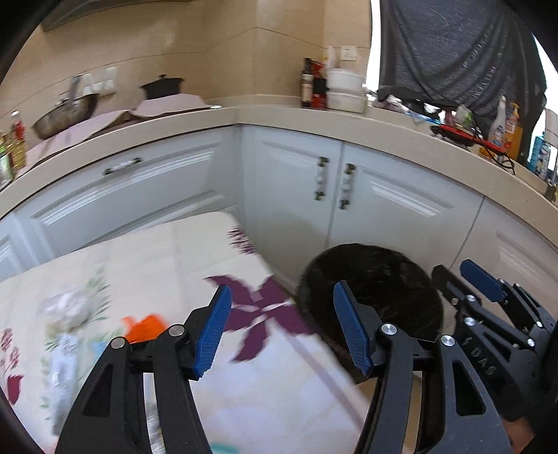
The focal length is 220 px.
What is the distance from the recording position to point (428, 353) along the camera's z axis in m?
0.06

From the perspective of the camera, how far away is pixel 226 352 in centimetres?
17.6

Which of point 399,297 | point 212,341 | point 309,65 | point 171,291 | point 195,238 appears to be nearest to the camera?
point 212,341

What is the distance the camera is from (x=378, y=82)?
77.9 centimetres

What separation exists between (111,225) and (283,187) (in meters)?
0.55

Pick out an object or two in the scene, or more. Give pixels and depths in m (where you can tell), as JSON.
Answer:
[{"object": "blurred pale wrapper", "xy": [65, 307]}, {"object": "small orange scrap", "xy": [145, 327], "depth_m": 0.151}]

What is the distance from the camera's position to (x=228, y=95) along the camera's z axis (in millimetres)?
806

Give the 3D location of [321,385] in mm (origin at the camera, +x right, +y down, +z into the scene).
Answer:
(34, 131, 151)

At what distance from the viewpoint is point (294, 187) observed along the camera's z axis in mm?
625

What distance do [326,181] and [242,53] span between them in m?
0.68

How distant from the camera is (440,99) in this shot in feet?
1.87

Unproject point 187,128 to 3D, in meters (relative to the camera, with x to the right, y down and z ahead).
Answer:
(-0.279, -0.313, 0.530)

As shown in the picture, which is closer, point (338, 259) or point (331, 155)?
point (338, 259)

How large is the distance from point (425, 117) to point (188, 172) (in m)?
0.95

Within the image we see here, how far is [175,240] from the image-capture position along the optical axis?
0.31 m

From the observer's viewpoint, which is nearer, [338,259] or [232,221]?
[232,221]

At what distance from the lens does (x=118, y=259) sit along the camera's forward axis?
266 millimetres

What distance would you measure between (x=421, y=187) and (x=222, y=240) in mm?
396
